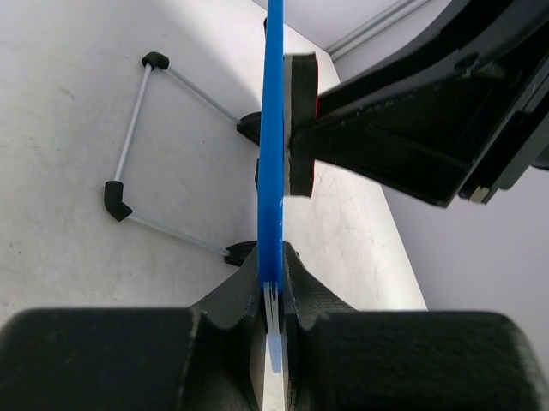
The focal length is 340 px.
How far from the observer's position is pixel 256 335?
7.8 cm

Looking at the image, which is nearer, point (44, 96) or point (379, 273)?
point (44, 96)

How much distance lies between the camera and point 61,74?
214 mm

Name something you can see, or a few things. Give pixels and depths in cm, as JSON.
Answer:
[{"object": "eraser", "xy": [300, 120], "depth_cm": 16.1}]

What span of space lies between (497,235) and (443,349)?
2.529 feet

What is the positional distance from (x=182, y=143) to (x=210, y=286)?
4.74 inches

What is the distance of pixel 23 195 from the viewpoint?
0.568ft

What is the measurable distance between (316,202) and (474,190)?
0.29m

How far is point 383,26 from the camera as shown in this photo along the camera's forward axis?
28.75 inches

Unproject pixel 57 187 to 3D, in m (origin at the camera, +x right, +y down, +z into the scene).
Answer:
(-0.124, -0.013, 0.189)

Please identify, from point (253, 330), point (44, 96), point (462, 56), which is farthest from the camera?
point (44, 96)

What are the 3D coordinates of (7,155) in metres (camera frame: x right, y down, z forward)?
(-0.141, -0.029, 0.174)

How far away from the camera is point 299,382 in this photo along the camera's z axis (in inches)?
2.37

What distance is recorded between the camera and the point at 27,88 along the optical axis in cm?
19.4

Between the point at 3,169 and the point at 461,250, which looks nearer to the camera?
the point at 3,169

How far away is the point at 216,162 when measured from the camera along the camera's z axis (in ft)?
1.02

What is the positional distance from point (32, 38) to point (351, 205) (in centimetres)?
44.3

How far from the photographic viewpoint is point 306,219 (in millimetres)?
410
